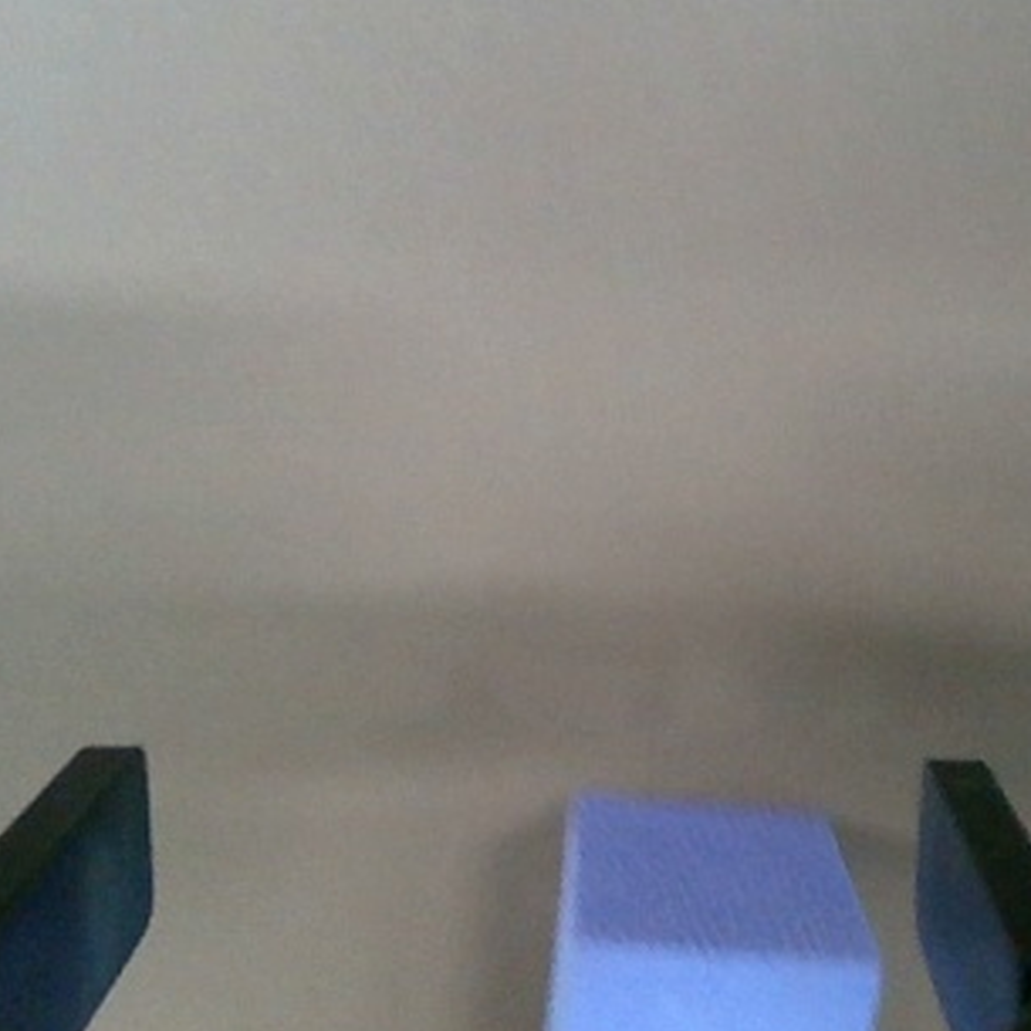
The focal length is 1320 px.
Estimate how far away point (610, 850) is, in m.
0.273
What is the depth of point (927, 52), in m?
0.269
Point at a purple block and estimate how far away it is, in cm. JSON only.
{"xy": [711, 968], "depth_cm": 23.8}
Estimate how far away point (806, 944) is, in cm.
24.4
